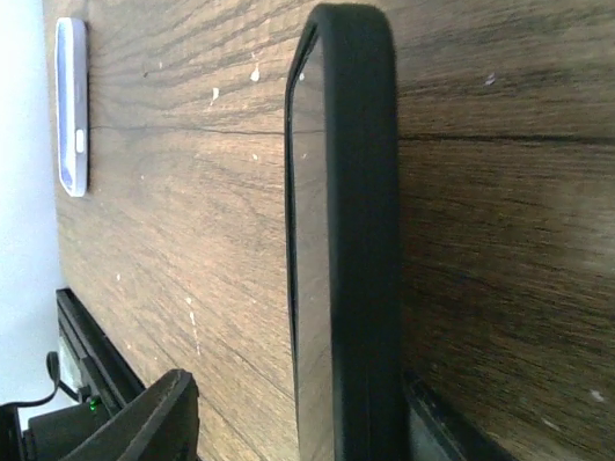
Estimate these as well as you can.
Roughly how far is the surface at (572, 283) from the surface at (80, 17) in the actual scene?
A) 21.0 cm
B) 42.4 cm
B

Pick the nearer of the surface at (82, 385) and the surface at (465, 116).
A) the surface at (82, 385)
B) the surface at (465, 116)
B

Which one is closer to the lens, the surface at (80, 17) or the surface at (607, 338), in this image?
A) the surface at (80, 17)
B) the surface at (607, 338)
B

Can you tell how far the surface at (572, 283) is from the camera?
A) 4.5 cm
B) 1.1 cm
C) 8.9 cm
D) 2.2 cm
C

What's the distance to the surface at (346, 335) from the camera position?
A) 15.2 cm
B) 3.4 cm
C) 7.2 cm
C

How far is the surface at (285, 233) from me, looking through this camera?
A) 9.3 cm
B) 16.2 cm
B

